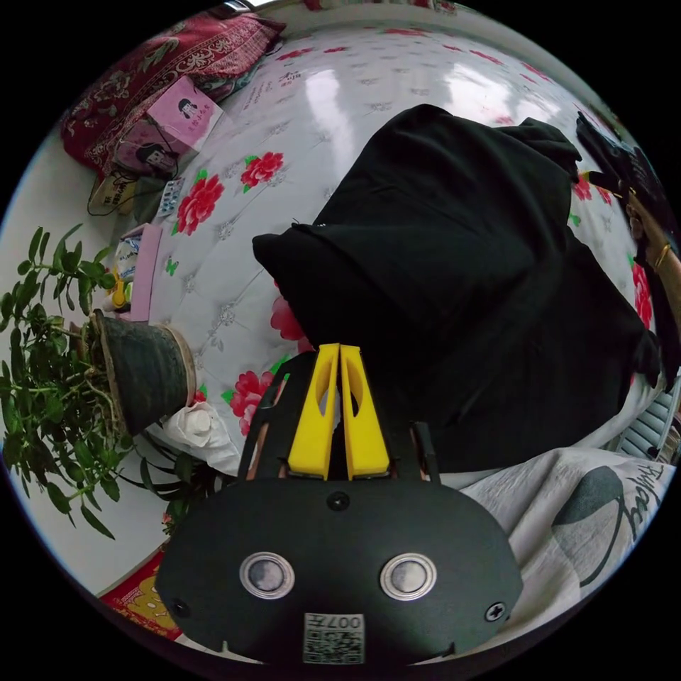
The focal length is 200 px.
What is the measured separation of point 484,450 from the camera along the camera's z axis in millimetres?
178

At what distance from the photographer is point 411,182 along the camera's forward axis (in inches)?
6.90

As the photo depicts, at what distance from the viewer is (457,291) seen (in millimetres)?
129

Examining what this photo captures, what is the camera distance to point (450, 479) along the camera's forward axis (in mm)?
206

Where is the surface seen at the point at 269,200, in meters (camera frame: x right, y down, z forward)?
(-0.101, -0.202, 0.221)

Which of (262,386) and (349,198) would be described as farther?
(262,386)

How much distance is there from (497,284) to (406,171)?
0.552 ft

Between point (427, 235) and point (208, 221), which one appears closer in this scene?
point (427, 235)

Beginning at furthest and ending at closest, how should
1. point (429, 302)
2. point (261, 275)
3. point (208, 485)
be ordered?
1. point (208, 485)
2. point (261, 275)
3. point (429, 302)

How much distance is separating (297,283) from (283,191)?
176 millimetres

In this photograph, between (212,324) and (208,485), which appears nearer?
(212,324)

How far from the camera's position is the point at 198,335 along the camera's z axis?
0.896 ft

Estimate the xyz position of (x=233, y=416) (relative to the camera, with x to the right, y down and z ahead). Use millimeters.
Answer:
(-171, 108, 273)

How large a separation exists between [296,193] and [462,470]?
1.347 ft

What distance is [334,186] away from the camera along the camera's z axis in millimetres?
203

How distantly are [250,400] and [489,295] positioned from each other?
309 mm

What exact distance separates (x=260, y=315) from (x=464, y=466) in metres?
0.318

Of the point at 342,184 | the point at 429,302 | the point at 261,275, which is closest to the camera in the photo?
the point at 429,302

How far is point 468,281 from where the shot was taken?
0.127m

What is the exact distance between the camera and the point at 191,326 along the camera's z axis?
27.5 cm

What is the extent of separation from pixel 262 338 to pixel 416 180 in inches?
10.71

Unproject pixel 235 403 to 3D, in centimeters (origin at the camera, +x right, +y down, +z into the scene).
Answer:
(-16.4, 8.6, 27.0)

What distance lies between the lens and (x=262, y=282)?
0.236 meters
